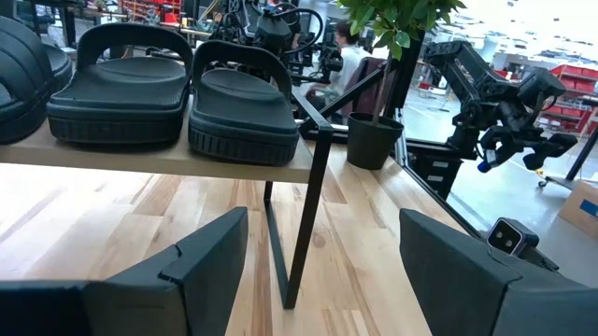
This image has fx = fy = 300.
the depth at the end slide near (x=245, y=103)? Looks like 0.259 meters.
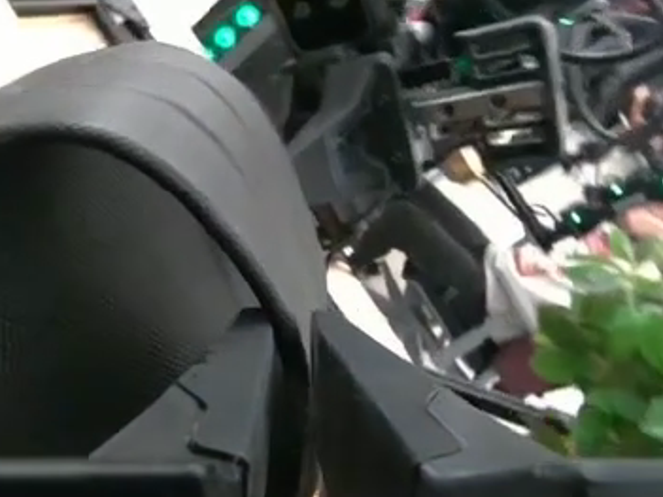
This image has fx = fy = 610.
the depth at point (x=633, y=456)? Looks like 0.448 meters.
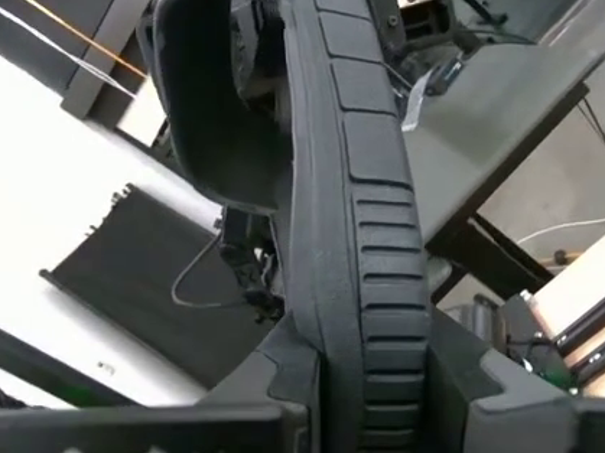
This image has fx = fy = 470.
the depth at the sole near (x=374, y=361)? Looks like 0.076 meters.
